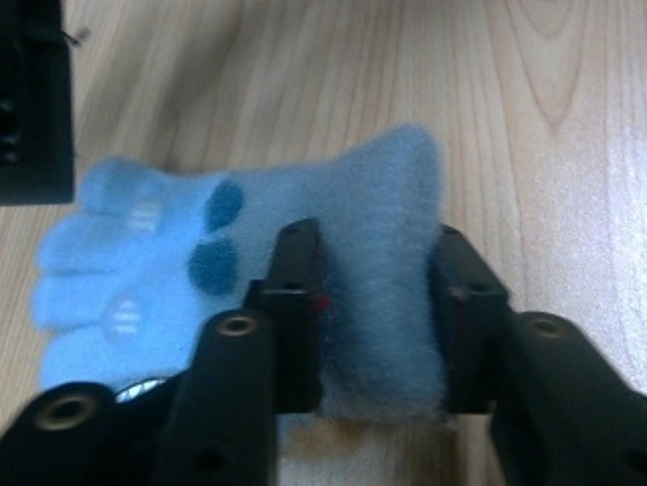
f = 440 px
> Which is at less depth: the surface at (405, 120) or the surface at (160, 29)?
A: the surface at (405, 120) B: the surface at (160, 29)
A
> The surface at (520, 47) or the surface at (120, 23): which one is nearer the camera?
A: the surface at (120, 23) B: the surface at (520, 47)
B
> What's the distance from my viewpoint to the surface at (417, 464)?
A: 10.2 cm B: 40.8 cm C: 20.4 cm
A
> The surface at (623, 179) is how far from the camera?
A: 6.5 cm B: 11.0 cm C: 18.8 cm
B
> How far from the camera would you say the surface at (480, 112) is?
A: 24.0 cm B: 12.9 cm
B
